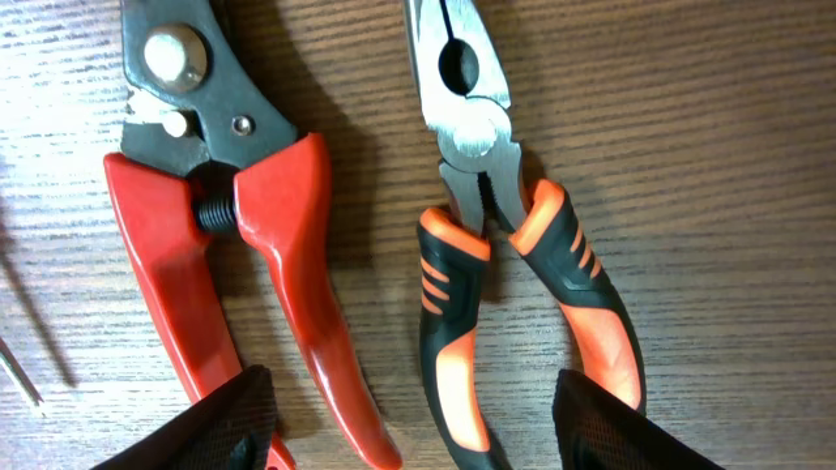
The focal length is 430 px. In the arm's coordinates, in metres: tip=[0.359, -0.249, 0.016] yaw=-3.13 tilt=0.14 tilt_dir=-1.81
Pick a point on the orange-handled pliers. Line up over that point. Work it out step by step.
Orange-handled pliers: pixel (457, 69)
Going straight down, the gripper lands at: (411, 353)
Offset right in the picture ~ 0.010 m
Offset up in the picture ~ 0.068 m
Picture right, in the arm's axes = (cos(yaw), sin(yaw)) = (cos(-3.13), sin(-3.13)) = (-1.000, -0.012)
Picture up, in the arm's axes = (-sin(yaw), cos(yaw)) = (0.012, -1.000)
Move = offset right * picture right + offset up * picture up = 0.010 * (-1.000, -0.012) + 0.068 * (0.012, -1.000) = (-0.009, -0.068) m
Target = tip + move = (0.359, -0.249) + (-0.009, -0.068) = (0.350, -0.317) m
Length of the move = sqrt((-0.009)**2 + (-0.068)**2) = 0.069 m
Lined up already (within 0.02 m)? 0.069 >= 0.02, so no
